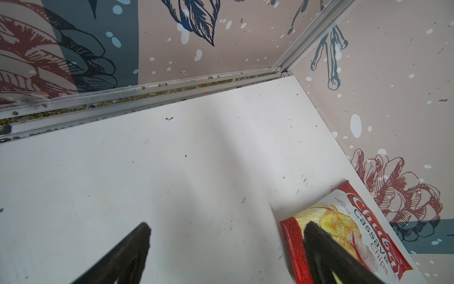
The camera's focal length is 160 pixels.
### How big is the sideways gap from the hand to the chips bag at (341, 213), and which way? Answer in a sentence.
That's 8.4 in to the right.

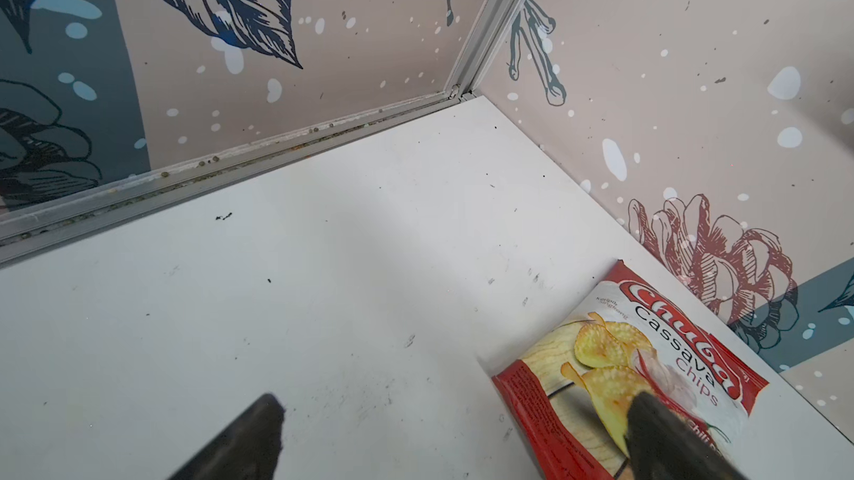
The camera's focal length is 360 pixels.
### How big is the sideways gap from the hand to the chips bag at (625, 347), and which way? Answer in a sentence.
That's 6.1 in to the right.

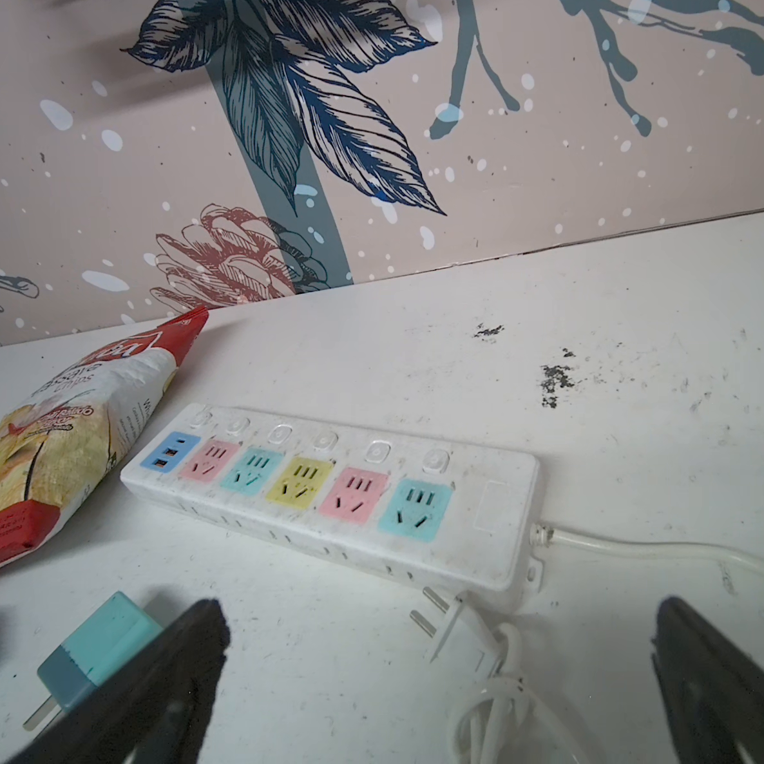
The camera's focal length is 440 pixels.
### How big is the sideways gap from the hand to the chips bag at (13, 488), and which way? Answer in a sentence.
That's 11.2 in to the left.

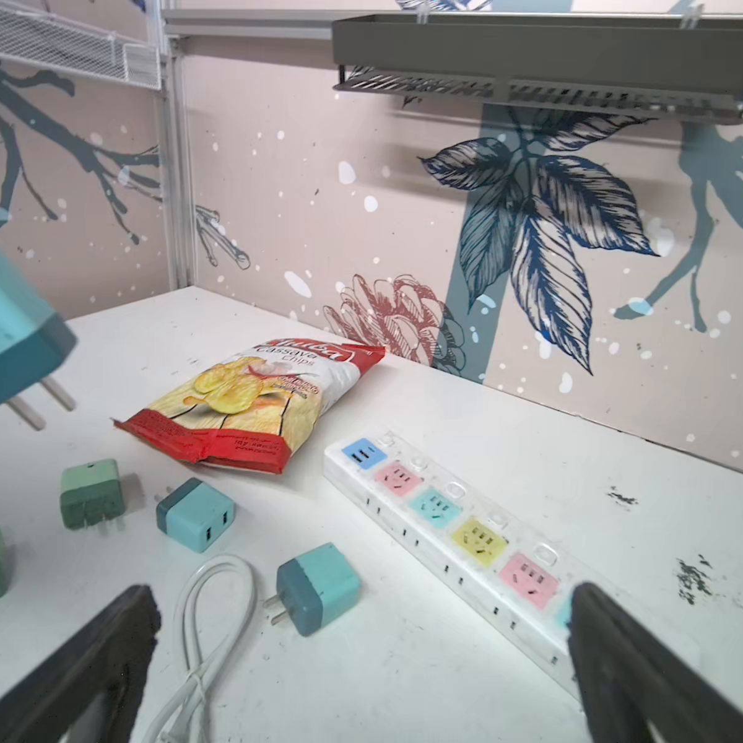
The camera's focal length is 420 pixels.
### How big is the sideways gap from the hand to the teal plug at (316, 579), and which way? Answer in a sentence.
That's 1.1 in to the left.

